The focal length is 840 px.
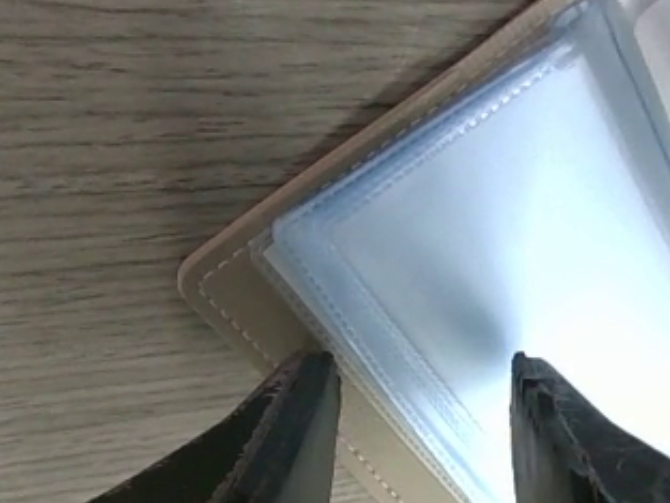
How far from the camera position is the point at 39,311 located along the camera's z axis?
5.44 inches

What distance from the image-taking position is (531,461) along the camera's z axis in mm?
112

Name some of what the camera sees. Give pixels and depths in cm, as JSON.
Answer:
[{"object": "card holder", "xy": [611, 189], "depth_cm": 14.8}]

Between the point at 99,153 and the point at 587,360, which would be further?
the point at 587,360

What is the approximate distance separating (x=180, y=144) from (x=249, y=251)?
0.020m

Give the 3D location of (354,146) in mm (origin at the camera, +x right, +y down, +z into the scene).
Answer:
(3, -17, 139)

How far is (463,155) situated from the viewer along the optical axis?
0.457ft

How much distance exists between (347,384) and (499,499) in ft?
0.149

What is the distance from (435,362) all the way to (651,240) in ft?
0.156

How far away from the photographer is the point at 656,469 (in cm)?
8.7

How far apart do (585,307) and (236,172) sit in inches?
2.74

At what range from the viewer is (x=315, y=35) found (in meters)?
0.132

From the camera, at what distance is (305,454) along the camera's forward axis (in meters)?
0.113

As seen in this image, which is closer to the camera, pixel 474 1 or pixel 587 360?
pixel 474 1

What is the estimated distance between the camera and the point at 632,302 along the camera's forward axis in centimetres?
15.8

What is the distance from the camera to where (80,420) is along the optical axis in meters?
0.147

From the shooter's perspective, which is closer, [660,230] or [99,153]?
[99,153]

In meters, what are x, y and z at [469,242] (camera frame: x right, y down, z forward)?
(0.024, -0.001, 0.145)
